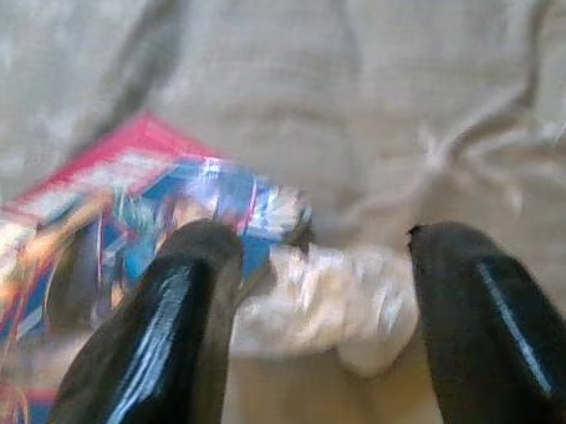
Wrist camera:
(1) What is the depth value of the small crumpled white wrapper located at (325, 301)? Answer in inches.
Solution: 8.6 in.
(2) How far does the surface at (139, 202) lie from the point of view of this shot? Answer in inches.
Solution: 12.0 in.
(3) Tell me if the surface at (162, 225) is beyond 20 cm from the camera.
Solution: Yes.
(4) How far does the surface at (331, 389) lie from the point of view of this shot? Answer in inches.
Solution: 9.4 in.
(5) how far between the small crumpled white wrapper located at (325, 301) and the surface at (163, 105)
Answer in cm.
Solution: 21.9 cm.
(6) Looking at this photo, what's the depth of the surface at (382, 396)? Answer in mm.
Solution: 238 mm.
